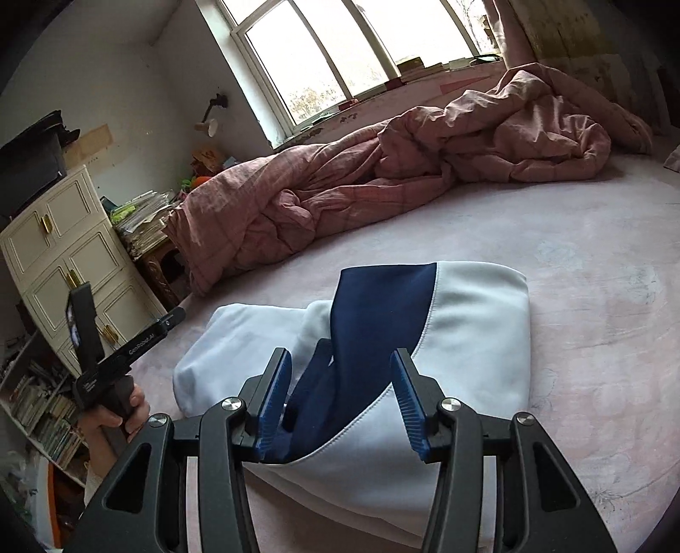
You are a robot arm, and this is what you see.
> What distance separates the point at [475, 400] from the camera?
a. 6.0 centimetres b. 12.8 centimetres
b. 12.8 centimetres
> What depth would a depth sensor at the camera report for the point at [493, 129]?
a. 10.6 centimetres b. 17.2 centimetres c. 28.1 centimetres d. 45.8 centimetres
d. 45.8 centimetres
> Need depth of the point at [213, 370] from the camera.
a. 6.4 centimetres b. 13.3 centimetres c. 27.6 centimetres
c. 27.6 centimetres
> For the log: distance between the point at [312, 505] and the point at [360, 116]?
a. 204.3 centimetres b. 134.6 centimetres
b. 134.6 centimetres
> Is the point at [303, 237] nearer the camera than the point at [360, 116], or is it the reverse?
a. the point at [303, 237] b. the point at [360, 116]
a. the point at [303, 237]
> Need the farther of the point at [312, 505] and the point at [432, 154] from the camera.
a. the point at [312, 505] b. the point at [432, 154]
b. the point at [432, 154]
